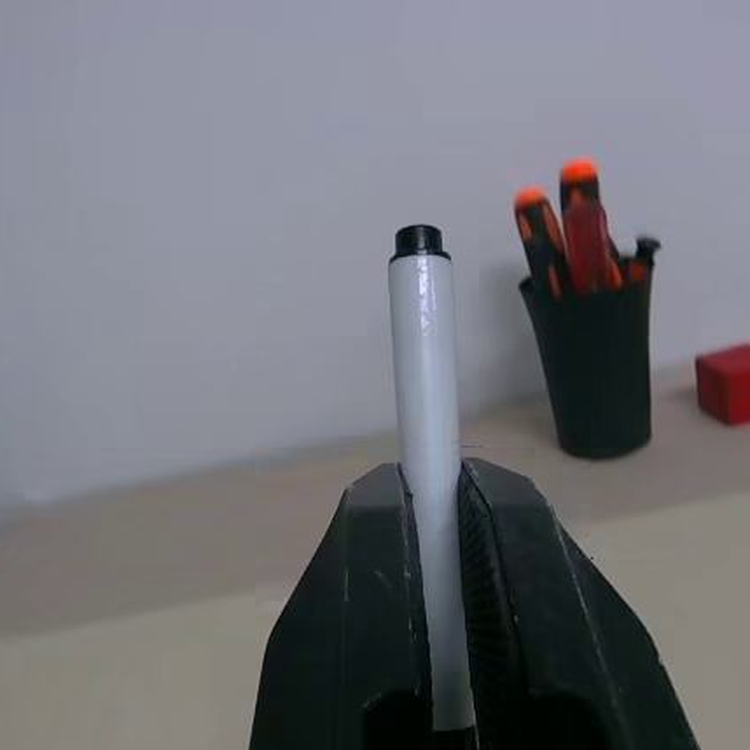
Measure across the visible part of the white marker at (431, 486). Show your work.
Actual size ≈ 6.9 cm
Edges: (416, 226), (446, 730)
Apparent size = sqrt((446 - 416)^2 + (730 - 226)^2) = 505 px
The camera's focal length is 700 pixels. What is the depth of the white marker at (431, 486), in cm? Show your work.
Distance = focal length * actual size / apparent size = 700 * 6.9 / 505 = 9.6 cm
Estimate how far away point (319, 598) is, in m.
0.069
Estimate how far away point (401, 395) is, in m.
0.099
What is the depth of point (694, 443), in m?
0.456
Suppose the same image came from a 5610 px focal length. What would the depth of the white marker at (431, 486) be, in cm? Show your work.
Distance = focal length * actual size / apparent size = 5610 * 6.9 / 505 = 76.7 cm
